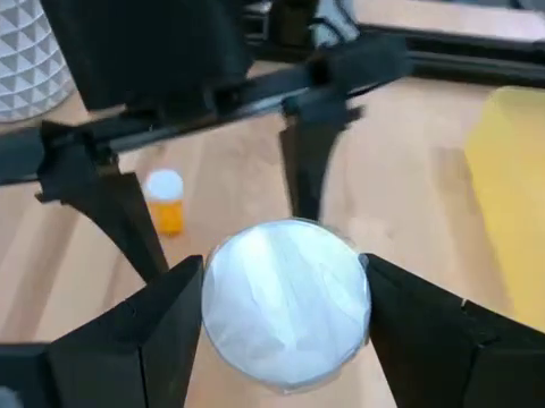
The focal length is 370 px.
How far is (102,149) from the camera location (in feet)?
0.512

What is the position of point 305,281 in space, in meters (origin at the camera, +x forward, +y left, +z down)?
(0.094, -0.008, 0.020)

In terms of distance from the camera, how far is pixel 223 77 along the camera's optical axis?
105 mm

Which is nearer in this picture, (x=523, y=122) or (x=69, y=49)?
(x=69, y=49)

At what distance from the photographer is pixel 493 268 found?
12.85 inches

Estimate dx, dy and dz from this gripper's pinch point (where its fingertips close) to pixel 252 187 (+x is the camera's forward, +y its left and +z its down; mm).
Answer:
(230, 21, -34)

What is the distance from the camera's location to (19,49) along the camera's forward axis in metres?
0.294

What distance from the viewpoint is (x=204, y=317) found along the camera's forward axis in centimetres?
9.2

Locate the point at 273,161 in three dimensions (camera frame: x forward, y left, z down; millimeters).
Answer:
(360, 0, -41)

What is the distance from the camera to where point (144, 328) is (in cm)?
6.1

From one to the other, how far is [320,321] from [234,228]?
228 mm

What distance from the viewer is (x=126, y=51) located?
0.324ft

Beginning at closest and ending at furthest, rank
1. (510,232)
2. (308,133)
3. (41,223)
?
(308,133)
(41,223)
(510,232)

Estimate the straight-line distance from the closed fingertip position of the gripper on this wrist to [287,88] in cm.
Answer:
8.9

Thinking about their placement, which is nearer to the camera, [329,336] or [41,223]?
[329,336]

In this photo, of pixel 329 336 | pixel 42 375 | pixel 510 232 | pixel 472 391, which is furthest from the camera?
pixel 510 232

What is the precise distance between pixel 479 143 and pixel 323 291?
13.40 inches

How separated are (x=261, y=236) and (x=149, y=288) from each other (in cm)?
3.3

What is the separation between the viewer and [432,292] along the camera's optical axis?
3.19 inches

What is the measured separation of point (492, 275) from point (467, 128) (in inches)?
6.91

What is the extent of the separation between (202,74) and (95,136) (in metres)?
0.075

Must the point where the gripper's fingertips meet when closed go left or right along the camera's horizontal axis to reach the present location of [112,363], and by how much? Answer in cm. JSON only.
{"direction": "left", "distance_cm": 2.3}

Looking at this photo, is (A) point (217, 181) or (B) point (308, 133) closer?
(B) point (308, 133)

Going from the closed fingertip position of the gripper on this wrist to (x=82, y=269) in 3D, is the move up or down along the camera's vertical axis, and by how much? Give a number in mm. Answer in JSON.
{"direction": "down", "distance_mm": 32}

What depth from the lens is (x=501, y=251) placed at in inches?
12.83

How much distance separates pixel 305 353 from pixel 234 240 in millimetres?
34

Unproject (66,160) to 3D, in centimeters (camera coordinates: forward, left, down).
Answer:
(14.4, 8.5, -1.8)
